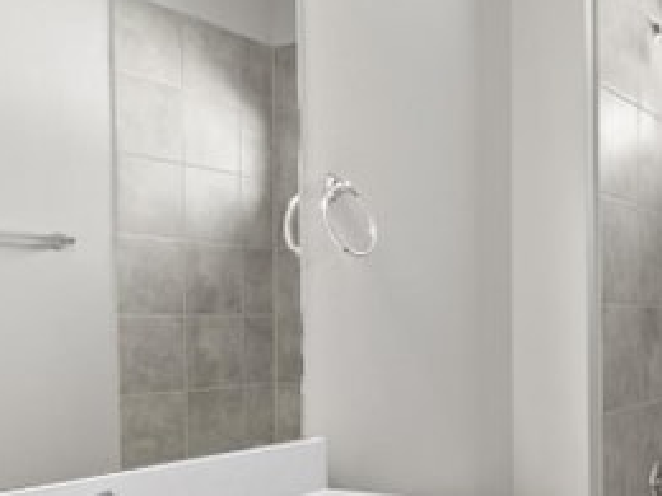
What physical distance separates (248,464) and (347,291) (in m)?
0.44

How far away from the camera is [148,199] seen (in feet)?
5.50

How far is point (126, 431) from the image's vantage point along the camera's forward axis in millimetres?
1585

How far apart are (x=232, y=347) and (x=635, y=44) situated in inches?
63.1

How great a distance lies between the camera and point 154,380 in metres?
1.64

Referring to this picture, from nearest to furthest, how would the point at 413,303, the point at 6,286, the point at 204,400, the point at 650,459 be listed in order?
the point at 6,286 → the point at 204,400 → the point at 413,303 → the point at 650,459

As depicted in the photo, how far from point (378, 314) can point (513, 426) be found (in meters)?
0.63

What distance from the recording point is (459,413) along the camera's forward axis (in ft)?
7.49

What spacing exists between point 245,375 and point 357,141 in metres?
0.58

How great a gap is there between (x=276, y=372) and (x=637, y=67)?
5.01 ft

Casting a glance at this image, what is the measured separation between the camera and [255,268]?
184 centimetres

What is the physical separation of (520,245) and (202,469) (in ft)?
3.79

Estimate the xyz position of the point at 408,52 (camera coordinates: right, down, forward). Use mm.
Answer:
(186, -454, 2231)

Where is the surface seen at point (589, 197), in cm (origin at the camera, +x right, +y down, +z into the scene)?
(67, -14, 238)

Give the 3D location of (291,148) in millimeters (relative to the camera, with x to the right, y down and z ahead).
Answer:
(-69, -191, 1905)

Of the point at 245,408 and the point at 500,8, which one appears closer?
the point at 245,408

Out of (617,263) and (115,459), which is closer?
(115,459)

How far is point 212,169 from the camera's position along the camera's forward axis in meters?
1.79

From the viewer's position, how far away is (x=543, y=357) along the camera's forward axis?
2.41 meters

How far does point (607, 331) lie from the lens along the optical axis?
242 centimetres

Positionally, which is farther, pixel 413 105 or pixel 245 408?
pixel 413 105

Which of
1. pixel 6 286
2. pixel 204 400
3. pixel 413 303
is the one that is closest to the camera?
pixel 6 286

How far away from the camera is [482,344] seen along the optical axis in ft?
7.90
